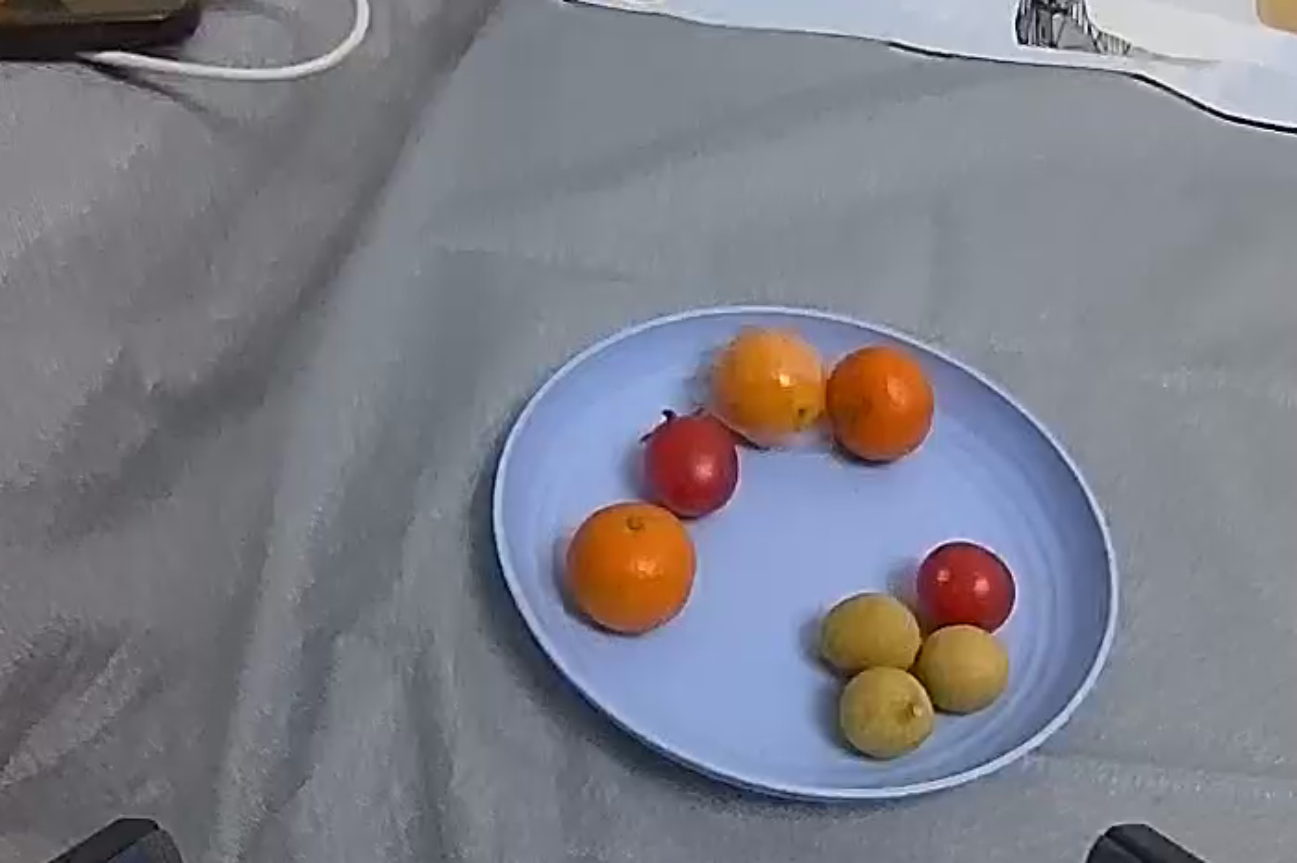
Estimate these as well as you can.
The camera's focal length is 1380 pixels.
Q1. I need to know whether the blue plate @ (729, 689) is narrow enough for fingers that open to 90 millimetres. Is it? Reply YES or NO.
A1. NO

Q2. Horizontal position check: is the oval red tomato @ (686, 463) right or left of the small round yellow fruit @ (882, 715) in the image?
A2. Left

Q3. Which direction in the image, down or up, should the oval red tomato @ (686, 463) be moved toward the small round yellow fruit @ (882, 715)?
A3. Down

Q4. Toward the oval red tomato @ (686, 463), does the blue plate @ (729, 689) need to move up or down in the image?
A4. Up

